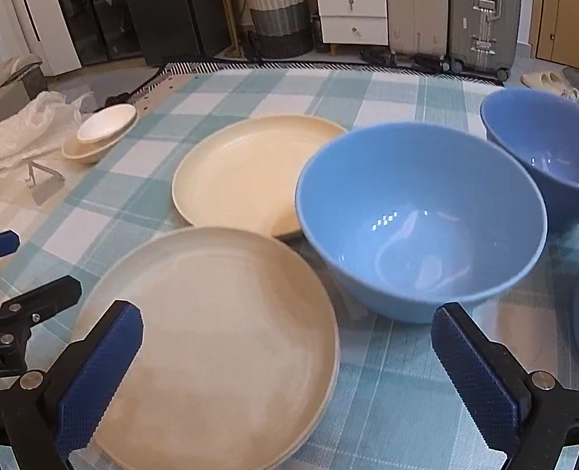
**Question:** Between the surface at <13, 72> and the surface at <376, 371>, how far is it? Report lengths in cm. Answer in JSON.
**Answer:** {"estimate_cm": 203}

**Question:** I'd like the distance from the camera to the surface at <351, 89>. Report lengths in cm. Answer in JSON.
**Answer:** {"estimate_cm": 55}

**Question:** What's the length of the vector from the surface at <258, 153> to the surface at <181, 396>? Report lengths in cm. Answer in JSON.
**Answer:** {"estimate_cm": 31}

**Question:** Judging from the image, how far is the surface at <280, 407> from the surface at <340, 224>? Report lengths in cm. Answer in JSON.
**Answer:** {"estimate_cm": 15}

